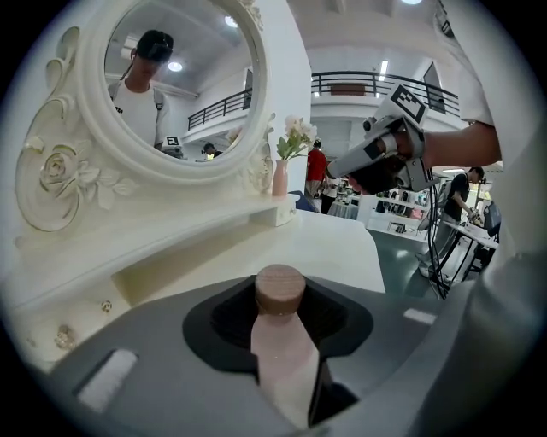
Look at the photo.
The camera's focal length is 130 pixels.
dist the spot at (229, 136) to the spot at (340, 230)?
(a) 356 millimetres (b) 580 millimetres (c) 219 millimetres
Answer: b
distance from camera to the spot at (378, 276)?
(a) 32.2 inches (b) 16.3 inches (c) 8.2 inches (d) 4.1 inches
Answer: c
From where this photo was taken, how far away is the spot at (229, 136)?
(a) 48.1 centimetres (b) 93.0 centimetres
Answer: a
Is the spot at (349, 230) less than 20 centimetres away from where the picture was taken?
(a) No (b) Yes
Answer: a
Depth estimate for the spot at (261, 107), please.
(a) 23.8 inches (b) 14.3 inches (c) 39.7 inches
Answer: b
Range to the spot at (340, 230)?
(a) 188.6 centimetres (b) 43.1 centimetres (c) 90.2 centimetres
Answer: b
